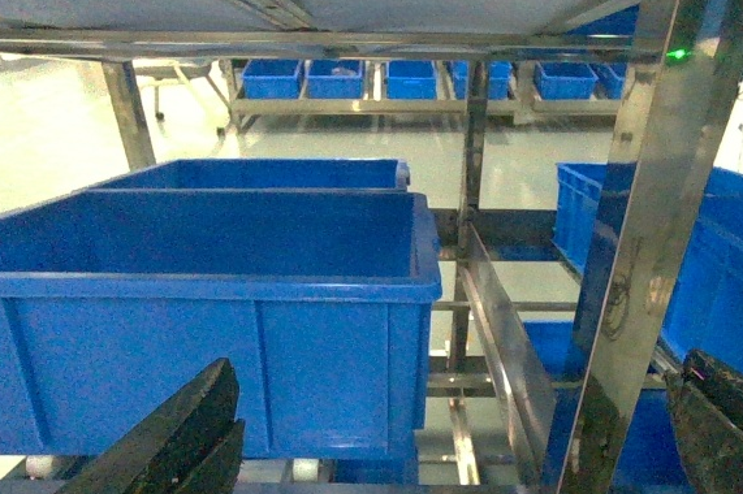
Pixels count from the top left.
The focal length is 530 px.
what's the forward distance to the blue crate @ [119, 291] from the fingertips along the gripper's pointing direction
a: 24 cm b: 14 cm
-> a
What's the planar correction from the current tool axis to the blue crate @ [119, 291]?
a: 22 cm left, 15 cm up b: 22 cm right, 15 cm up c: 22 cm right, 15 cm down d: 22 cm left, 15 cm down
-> d
